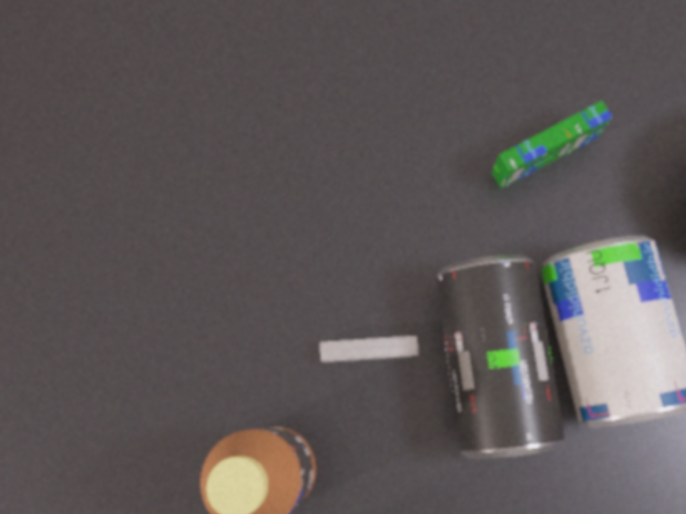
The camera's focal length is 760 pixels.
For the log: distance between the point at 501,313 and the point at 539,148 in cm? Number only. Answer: 12.3
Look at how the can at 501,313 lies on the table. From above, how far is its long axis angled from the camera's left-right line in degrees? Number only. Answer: 84
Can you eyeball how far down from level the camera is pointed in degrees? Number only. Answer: 78
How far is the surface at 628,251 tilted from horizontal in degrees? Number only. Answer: 14
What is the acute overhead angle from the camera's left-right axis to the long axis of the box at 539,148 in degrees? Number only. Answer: 28
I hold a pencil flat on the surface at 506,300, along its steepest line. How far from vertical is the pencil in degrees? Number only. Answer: 80
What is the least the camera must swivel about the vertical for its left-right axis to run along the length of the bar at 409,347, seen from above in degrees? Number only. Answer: 3
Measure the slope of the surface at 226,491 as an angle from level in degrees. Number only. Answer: 0
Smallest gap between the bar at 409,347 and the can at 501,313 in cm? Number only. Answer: 2.1
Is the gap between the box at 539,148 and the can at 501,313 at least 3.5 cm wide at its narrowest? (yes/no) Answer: yes
